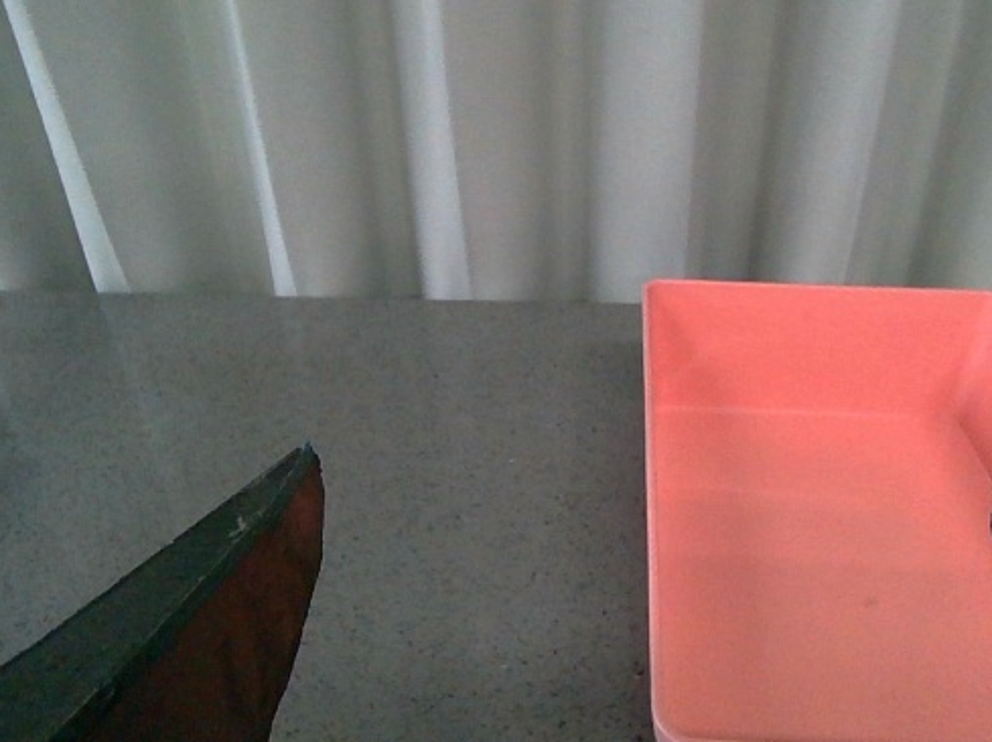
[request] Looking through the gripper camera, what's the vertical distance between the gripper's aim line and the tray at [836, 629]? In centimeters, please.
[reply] down 30.0
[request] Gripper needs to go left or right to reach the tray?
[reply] right
